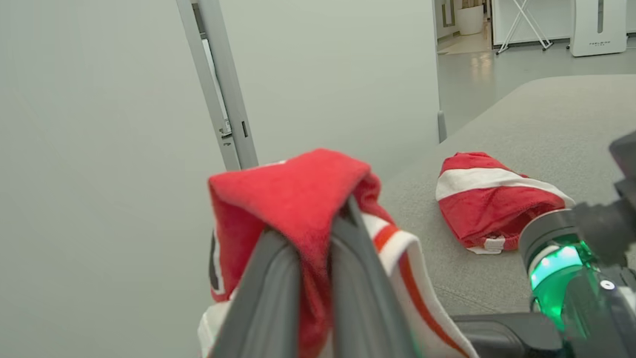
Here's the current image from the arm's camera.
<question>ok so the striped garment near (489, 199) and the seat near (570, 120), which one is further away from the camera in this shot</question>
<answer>seat</answer>
